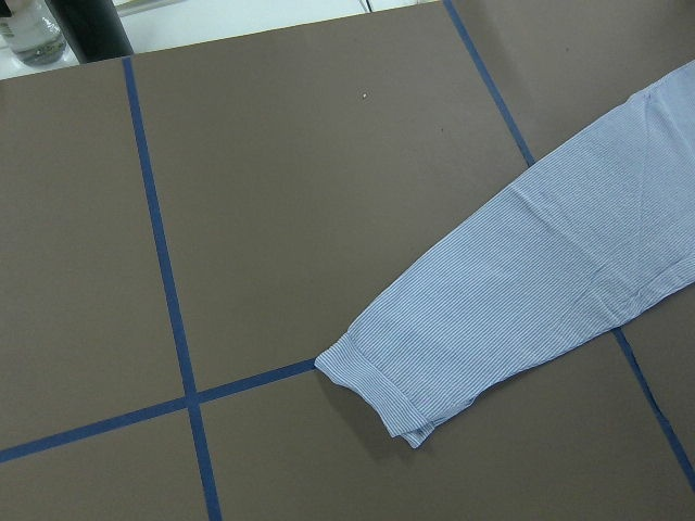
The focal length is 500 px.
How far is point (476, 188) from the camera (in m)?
0.54
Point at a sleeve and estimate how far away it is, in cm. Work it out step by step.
Pixel: (584, 241)
Edge pixels: (494, 198), (591, 338)
Size in pixels = √((591 - 494)² + (338 - 198)²) = 170 px
True size ≈ 16.9 cm
Depth = focal length · true size / size in pixels = 500 · 16.9 / 170 = 49.7 cm
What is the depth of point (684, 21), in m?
0.66
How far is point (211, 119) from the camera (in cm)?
55.2
